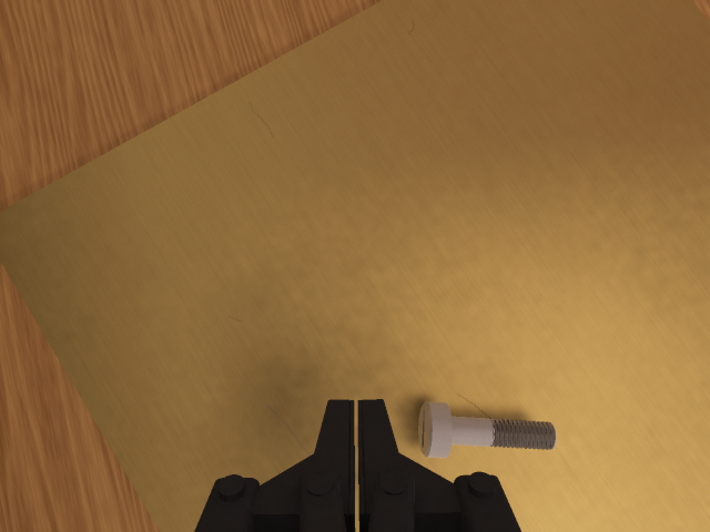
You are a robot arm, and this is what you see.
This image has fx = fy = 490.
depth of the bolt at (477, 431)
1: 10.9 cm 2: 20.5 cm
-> 2
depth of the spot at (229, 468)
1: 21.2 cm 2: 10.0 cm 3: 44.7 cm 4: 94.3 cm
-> 1
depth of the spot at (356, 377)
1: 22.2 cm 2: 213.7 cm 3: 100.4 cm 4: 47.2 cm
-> 1
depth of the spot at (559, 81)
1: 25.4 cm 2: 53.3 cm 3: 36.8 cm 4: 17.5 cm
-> 1
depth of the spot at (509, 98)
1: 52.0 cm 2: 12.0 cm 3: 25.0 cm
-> 3
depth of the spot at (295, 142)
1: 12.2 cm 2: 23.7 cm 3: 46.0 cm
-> 2
